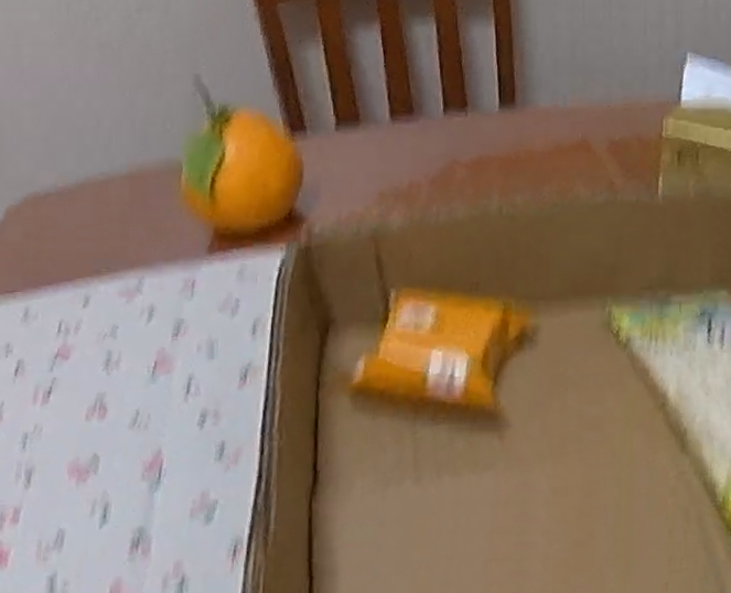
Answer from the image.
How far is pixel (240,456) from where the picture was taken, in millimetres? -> About 371 mm from the camera.
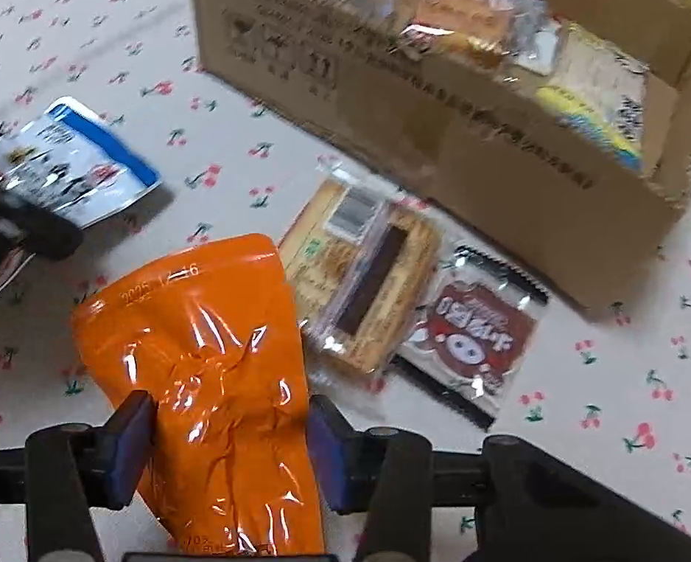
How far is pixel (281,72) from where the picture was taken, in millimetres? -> About 252 mm from the camera.
